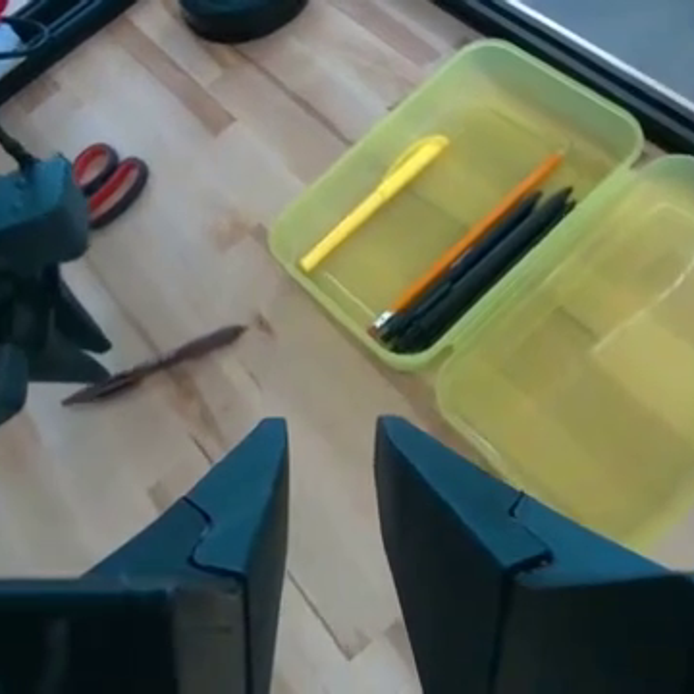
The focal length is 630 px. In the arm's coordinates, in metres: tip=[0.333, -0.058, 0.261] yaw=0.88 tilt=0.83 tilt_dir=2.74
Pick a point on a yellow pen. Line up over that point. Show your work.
Yellow pen: pixel (374, 199)
Where the gripper would land: (449, 574)
Gap right in the picture ~ -0.025 m
Gap up in the picture ~ 0.243 m
Picture right, in the arm's axes = (cos(yaw), sin(yaw)) = (cos(0.88), sin(0.88)) = (0.637, 0.771)
Picture up, in the arm's axes = (-sin(yaw), cos(yaw)) = (-0.771, 0.637)
Move = gap right * picture right + gap up * picture up = -0.025 * (0.637, 0.771) + 0.243 * (-0.771, 0.637) = (-0.203, 0.136) m
Goal = tip + move = (0.333, -0.058) + (-0.203, 0.136) = (0.130, 0.078) m
Length of the move = sqrt((-0.203)**2 + 0.136**2) = 0.244 m
Lined up to begin with (within 0.02 m)? 0.244 >= 0.02, so no
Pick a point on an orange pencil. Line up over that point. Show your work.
Orange pencil: pixel (490, 216)
Where the gripper would land: (449, 574)
Gap right in the picture ~ 0.049 m
Gap up in the picture ~ 0.221 m
Picture right, in the arm's axes = (cos(yaw), sin(yaw)) = (cos(0.88), sin(0.88)) = (0.637, 0.771)
Picture up, in the arm's axes = (-sin(yaw), cos(yaw)) = (-0.771, 0.637)
Move = gap right * picture right + gap up * picture up = 0.049 * (0.637, 0.771) + 0.221 * (-0.771, 0.637) = (-0.139, 0.179) m
Goal = tip + move = (0.333, -0.058) + (-0.139, 0.179) = (0.194, 0.121) m
Length of the move = sqrt((-0.139)**2 + 0.179**2) = 0.227 m
Lined up to begin with (within 0.02 m)? 0.227 >= 0.02, so no
